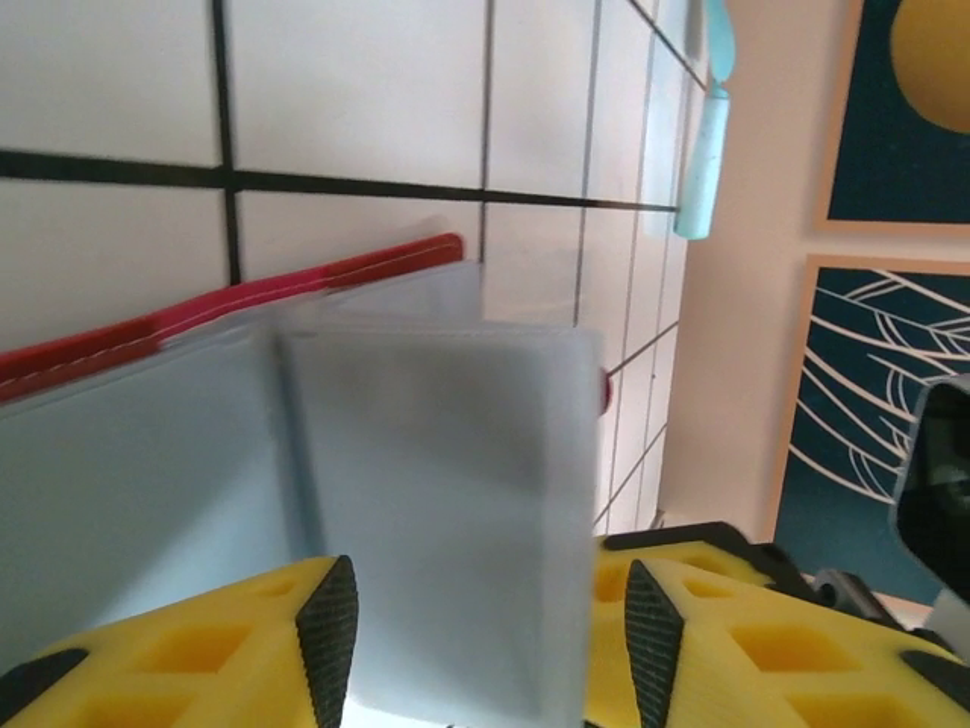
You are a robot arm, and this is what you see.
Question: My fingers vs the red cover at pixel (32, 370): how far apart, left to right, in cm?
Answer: 6 cm to the left

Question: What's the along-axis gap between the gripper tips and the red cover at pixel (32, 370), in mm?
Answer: Approx. 5 mm

